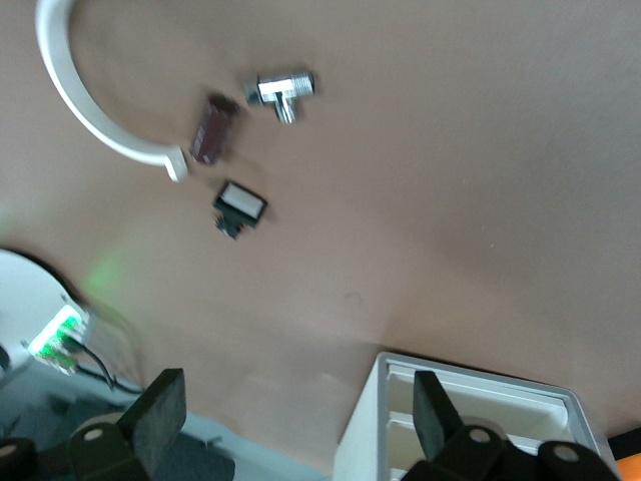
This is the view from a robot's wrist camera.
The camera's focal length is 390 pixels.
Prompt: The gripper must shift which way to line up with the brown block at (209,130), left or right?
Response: The answer is left.

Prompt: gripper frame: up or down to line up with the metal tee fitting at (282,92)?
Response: Go up.

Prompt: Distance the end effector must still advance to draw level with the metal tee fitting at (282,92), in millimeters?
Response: Around 173 mm to go.

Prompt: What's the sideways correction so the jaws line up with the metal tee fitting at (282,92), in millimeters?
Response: I'd say 24 mm left.

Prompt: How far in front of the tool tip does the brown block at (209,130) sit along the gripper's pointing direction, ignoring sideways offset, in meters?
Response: It's 0.197 m.

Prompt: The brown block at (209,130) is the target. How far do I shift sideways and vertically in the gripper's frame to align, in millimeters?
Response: The gripper should go 92 mm left and 148 mm up.

